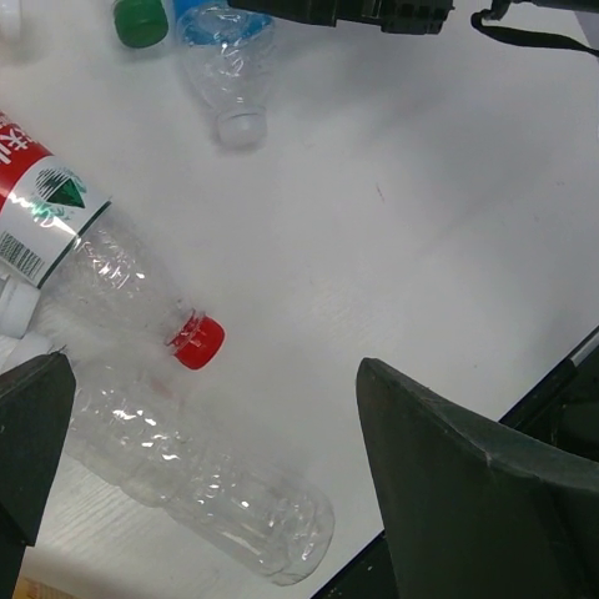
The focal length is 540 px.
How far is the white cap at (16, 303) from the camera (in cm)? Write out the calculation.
Physical size ≈ 2.9 cm
Edge pixels: (5, 334), (25, 283)
Size in the image = √((25 − 5)² + (334 − 283)²) = 55 px
Distance from the camera = focal length × physical size ÷ size in the image = 540 × 2.9 ÷ 55 = 28.5 cm
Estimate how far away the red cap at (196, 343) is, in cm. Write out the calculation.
Physical size ≈ 3.2 cm
Edge pixels: (181, 362), (215, 321)
Size in the image = √((215 − 181)² + (362 − 321)²) = 53 px
Distance from the camera = focal length × physical size ÷ size in the image = 540 × 3.2 ÷ 53 = 32.6 cm
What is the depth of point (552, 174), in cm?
48.7
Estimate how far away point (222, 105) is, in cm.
37.9
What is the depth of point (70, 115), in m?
0.34
